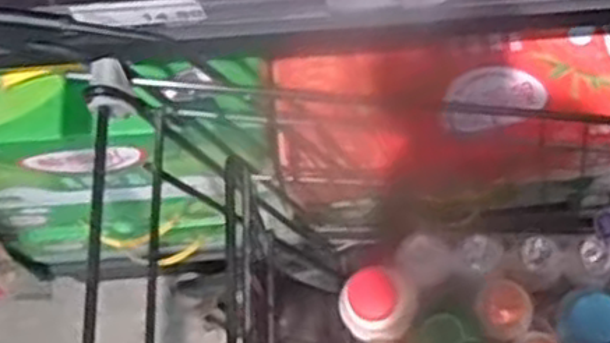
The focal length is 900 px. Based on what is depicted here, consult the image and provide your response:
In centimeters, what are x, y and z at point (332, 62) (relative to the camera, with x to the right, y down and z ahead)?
(2.9, -11.3, 92.0)

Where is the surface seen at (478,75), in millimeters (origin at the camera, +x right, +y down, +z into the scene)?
(176, -97, 897)

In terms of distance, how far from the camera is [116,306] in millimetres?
1296

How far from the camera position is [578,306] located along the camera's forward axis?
2.450ft

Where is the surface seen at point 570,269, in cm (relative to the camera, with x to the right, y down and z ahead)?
(23.6, 8.7, 79.1)

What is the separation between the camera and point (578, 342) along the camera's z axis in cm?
75.2

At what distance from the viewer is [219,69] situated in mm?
829

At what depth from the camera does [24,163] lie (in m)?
0.895

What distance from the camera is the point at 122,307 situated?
1.296 m

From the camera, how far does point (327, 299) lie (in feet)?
2.680

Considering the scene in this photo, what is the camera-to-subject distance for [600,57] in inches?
35.67

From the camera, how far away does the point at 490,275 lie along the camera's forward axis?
782 mm
